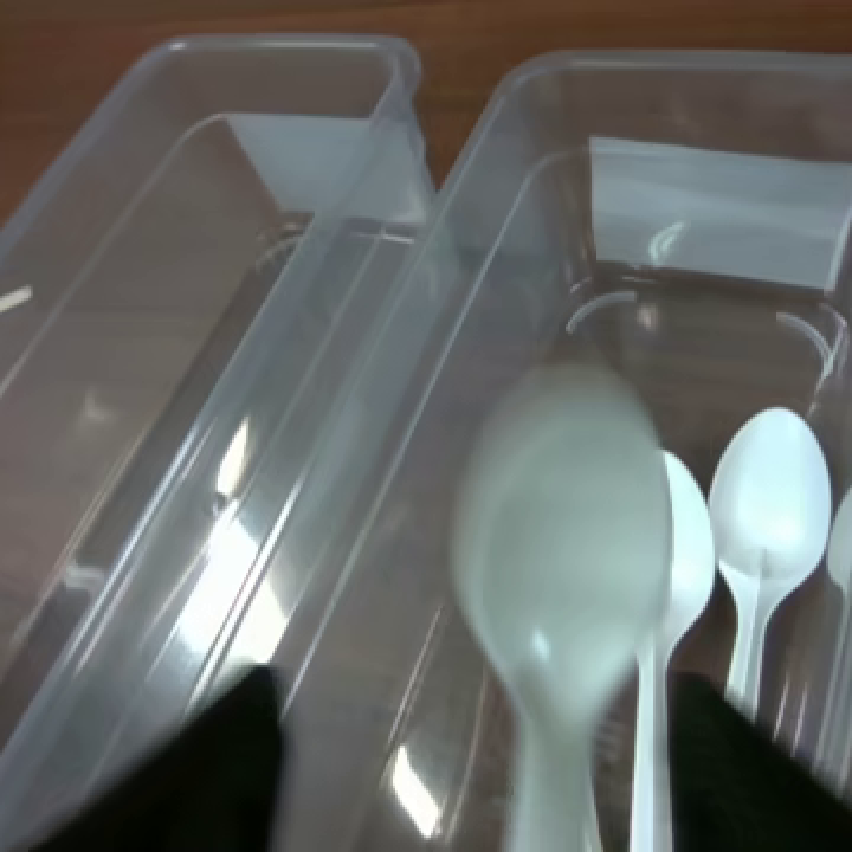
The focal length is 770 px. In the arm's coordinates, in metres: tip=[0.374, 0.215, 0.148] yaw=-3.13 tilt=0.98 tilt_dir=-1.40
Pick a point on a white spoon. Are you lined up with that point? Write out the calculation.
White spoon: pixel (564, 517)
Spot straight below the gripper: (595, 804)
Offset right in the image ≈ -0.001 m
Offset up in the image ≈ 0.076 m
Image right, in the arm's axes = (cos(yaw), sin(yaw)) = (cos(-3.13), sin(-3.13)) = (-1.000, -0.012)
Image up, in the arm's axes = (-sin(yaw), cos(yaw)) = (0.012, -1.000)
Move = offset right · image right + offset up · image up = -0.001 · (-1.000, -0.012) + 0.076 · (0.012, -1.000) = (0.002, -0.076) m
Goal = tip + move = (0.374, 0.215) + (0.002, -0.076) = (0.376, 0.139) m
Distance to move = √(0.002² + (-0.076)²) = 0.076 m
Lined up (within 0.02 m)? 0.076 ≥ 0.02, so no
